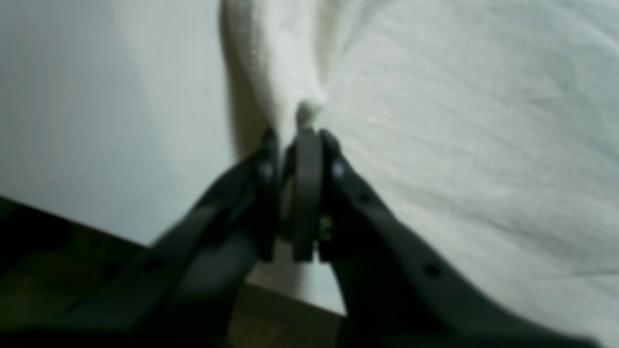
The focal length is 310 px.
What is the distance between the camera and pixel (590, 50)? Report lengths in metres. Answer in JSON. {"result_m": 0.118}
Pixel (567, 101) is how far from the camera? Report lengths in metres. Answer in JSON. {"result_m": 0.122}
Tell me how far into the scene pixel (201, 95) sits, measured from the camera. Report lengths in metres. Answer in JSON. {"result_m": 0.113}
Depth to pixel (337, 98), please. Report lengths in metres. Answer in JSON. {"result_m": 0.121}
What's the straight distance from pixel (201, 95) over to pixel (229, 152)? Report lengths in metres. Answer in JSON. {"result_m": 0.023}
